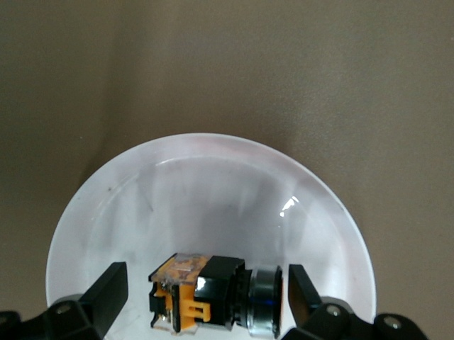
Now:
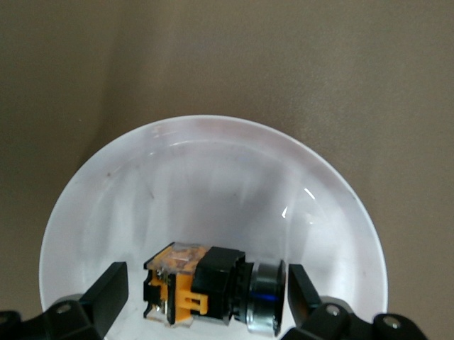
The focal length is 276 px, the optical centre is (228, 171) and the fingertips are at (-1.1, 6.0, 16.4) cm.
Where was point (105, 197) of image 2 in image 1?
[106, 210]
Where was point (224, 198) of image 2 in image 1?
[222, 209]
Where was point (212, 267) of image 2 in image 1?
[212, 276]
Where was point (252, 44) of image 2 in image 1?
[243, 62]
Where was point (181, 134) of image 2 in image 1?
[178, 150]
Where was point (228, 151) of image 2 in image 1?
[223, 166]
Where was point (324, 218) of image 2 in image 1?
[315, 227]
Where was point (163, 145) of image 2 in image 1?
[161, 161]
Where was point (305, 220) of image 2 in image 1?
[298, 228]
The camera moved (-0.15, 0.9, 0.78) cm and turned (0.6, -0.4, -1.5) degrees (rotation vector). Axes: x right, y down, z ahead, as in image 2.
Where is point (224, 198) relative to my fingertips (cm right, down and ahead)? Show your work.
In image 1: (222, 209)
Lens distortion: small
Corrected for the turn = (222, 209) rotated by (-0.6, 0.4, 1.5) degrees = (223, 212)
Parallax in y = 212 - 198 = 14 px
Pixels from centre = 212 - 171 = 41 px
Depth = (focal length * move down - pixels from centre * move ahead) / parallax = (276 * 0.9 - 41 * 0.78) / 14 = (248.4 - 31.98) / 14 = 216.42 / 14 = 15.5 cm
Right of the camera = (x - centre x) * depth / focal length = (224 - 228) * 15.5 / 276 = -0.2 cm
Down from the camera = (y - centre y) * depth / focal length = (198 - 171) * 15.5 / 276 = 1.5 cm
Offset = (right, down, depth) - fingertips = (-0.2, 1.5, 15.5) - (-1.1, 6.0, 16.4) = (0.9, -4.5, -0.9) cm
Would the fingertips close on that exact spot? no
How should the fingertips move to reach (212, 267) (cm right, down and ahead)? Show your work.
In image 1: (212, 276)
Lens distortion: small
Corrected for the turn = (212, 276) rotated by (-0.6, 0.4, 1.5) degrees = (211, 279)
Parallax in y = 279 - 267 = 12 px
Pixels from centre = 279 - 171 = 108 px
Depth = (focal length * move down - pixels from centre * move ahead) / parallax = (276 * 0.9 - 108 * 0.78) / 12 = (248.4 - 84.24) / 12 = 164.16 / 12 = 13.7 cm
Right of the camera = (x - centre x) * depth / focal length = (212 - 228) * 13.7 / 276 = -0.8 cm
Down from the camera = (y - centre y) * depth / focal length = (267 - 171) * 13.7 / 276 = 4.8 cm
Offset = (right, down, depth) - fingertips = (-0.8, 4.8, 13.7) - (-1.1, 6.0, 16.4) = (0.3, -1.2, -2.7) cm
Would the fingertips close on that exact spot? maybe
